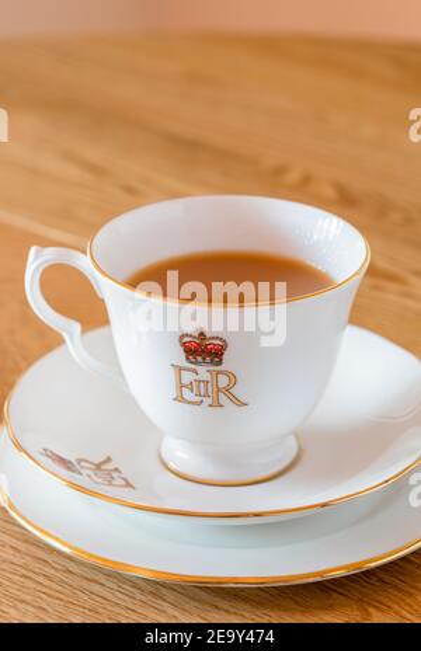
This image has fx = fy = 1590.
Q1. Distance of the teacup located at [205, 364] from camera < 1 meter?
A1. yes

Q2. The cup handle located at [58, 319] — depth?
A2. 0.516 meters

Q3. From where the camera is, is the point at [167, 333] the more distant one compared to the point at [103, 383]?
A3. no

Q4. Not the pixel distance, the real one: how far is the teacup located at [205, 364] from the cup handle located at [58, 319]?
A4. 0.070 meters

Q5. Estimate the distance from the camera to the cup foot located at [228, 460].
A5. 0.495 meters

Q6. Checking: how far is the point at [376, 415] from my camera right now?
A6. 0.517 meters

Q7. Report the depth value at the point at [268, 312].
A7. 0.454 meters

